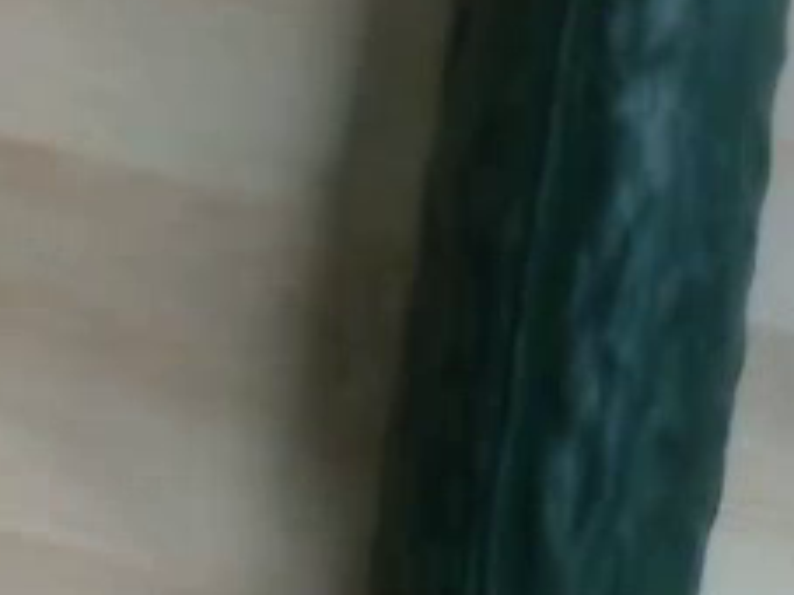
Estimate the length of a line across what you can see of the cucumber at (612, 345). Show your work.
Real size ≈ 3.8 cm
Edge pixels: (410, 316), (739, 364)
Size in the image = √((739 - 410)² + (364 - 316)²) = 332 px
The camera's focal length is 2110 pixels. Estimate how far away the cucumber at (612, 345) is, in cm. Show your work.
Depth = focal length × real size / size in the image = 2110 × 3.8 / 332 = 24.2 cm
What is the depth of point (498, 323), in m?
0.23
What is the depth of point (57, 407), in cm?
26.1
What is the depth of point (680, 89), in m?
0.23
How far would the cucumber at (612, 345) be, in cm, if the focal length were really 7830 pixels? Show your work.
Depth = focal length × real size / size in the image = 7830 × 3.8 / 332 = 89.6 cm
